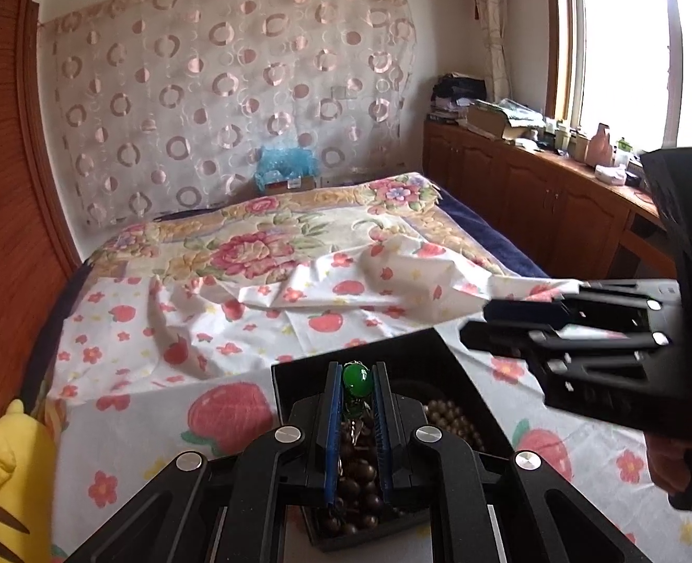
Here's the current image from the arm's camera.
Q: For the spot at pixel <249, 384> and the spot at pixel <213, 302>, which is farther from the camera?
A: spot at pixel <213, 302>
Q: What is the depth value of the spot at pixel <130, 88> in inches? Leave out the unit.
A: 50.1
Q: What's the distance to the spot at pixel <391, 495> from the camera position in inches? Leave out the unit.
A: 2.3
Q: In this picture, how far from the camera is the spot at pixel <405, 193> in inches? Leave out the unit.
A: 51.1
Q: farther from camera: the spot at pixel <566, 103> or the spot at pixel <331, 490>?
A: spot at pixel <566, 103>
